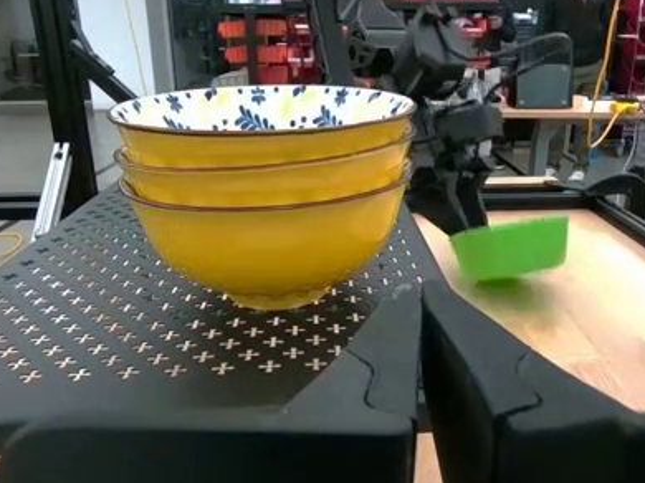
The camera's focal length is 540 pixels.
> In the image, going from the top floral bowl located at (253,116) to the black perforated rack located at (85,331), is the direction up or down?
Down.
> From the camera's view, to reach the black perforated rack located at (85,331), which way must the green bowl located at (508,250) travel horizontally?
Left.
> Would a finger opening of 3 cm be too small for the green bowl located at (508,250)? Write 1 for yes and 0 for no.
1
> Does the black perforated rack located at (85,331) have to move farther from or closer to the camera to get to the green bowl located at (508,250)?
Farther.
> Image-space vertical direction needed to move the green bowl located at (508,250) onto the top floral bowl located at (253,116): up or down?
Up.
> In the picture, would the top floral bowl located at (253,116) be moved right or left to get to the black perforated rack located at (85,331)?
Left.
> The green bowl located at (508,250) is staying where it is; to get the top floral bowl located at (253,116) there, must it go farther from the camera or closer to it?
Farther.
